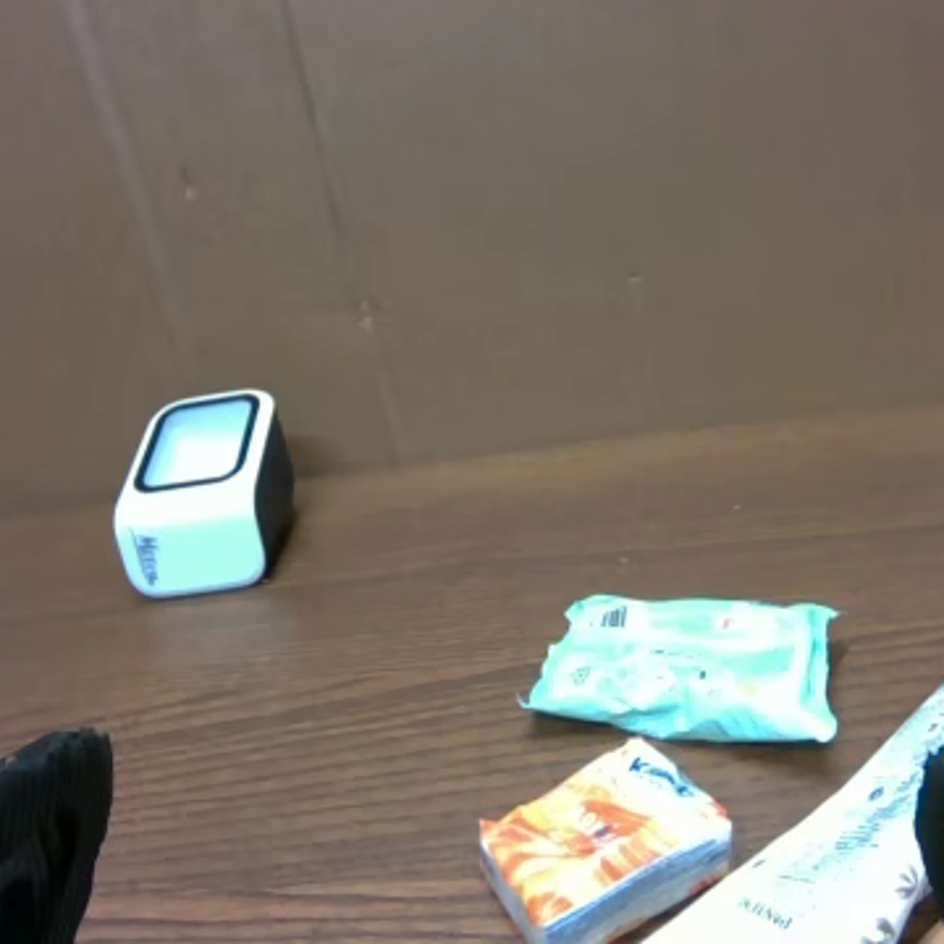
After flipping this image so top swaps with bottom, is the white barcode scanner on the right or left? left
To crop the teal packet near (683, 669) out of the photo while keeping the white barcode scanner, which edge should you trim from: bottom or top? bottom
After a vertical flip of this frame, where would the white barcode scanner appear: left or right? left
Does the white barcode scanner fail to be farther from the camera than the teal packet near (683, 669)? no
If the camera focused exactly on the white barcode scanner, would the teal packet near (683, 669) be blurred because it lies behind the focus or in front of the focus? in front of the focus
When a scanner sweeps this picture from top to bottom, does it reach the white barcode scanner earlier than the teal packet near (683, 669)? yes
